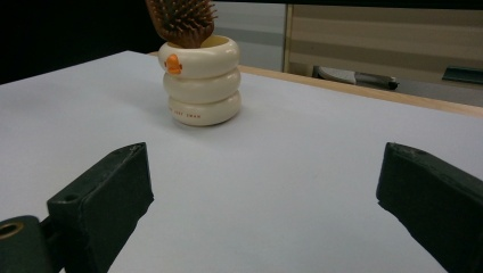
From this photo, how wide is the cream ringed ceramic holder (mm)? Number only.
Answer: 97
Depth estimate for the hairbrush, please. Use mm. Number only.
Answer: 298
